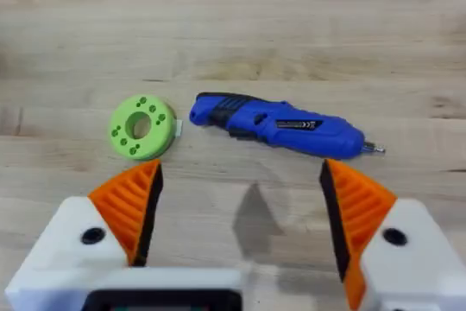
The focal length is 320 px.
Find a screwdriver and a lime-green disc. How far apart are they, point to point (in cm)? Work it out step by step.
Screwdriver: at (280, 130), depth ≈ 35.2 cm
Lime-green disc: at (140, 128), depth ≈ 43.1 cm
Offset across the image ≈ 18.0 cm
Depth offset = 43.1 − 35.2 = 7.9 cm
Distance = √(offset across the image² + depth offset²) = √(18.0² + 7.9²) = 19.7 cm
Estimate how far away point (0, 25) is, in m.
0.54
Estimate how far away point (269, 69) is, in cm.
41.5
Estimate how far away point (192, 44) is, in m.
0.45
